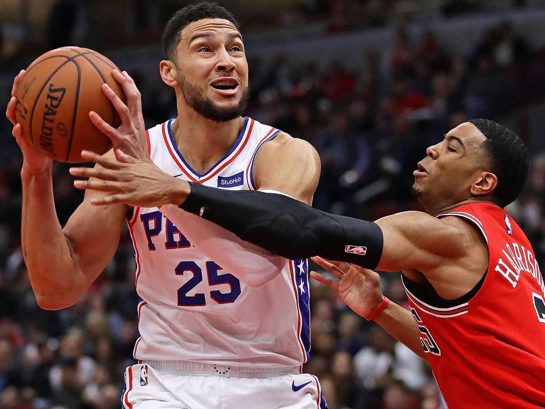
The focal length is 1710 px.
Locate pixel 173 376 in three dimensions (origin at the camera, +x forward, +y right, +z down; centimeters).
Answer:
(777, -45, 78)

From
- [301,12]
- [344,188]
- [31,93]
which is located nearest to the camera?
[31,93]

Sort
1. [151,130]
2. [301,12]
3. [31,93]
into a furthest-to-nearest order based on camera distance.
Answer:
1. [301,12]
2. [151,130]
3. [31,93]

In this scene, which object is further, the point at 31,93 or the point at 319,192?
the point at 319,192

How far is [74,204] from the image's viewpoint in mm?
29193

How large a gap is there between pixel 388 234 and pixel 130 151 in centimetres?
124

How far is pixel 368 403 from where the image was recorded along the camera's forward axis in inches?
679

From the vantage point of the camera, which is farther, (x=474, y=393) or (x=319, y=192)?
(x=319, y=192)

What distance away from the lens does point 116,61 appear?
42651 mm

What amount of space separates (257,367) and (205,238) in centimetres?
110

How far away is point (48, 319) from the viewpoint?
26.3 meters

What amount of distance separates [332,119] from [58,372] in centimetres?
684

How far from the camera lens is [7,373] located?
2367 cm

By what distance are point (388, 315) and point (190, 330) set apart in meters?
1.45

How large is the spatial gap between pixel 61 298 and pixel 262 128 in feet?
4.42

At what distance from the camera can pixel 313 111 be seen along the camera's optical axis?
29.3 m

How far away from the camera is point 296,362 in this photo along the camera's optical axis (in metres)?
8.00

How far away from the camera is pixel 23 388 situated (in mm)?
23231

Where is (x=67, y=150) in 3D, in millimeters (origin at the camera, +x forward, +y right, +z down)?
(6924, -832, -220)

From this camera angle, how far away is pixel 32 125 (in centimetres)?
695

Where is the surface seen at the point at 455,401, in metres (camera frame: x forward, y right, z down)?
(7.55, 0.81, 0.87)

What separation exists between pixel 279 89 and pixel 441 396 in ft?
59.6
